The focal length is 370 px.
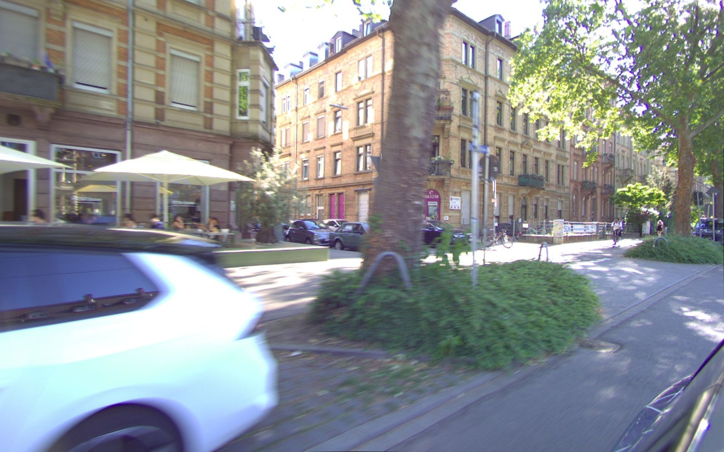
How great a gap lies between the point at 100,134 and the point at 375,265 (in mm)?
12403

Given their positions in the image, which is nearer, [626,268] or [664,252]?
[626,268]

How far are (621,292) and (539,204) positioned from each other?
94.5 feet

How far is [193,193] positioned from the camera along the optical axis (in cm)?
2020

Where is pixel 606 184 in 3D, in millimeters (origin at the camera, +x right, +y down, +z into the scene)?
(31426, -4470, 47242)

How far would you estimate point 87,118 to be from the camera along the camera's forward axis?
40.5 ft

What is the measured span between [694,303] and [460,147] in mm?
20468

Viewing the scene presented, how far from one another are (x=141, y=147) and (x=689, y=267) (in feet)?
63.8

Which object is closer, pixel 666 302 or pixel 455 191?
pixel 666 302

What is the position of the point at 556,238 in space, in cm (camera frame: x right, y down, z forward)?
(1176, 98, 2205)

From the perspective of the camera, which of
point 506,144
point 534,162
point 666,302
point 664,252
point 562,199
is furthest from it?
point 562,199

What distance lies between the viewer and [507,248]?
18449mm

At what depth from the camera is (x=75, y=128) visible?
12311 mm

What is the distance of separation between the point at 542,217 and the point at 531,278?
31.6 metres

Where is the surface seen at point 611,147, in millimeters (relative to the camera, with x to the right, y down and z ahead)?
(33325, -9300, 48964)

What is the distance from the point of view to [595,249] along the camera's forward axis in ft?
61.2

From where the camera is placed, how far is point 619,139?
5079 cm

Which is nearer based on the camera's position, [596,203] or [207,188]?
[207,188]

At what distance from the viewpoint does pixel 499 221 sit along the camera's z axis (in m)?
24.6

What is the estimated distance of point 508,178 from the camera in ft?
100

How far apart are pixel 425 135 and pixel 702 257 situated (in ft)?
53.5

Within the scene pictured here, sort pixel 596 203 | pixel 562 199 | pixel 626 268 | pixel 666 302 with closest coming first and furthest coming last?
1. pixel 666 302
2. pixel 626 268
3. pixel 562 199
4. pixel 596 203

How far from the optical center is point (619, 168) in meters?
50.0
